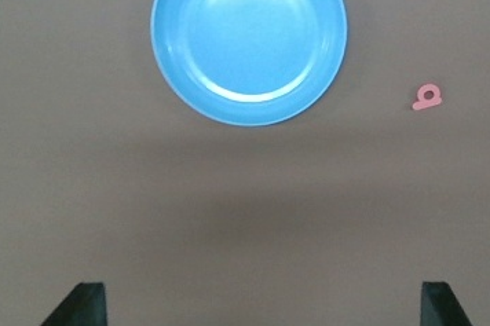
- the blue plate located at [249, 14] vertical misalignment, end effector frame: 10.9 centimetres up
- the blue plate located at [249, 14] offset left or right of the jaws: 4.2 centimetres left
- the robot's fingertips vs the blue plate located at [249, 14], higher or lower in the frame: lower
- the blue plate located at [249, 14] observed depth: 55.7 centimetres
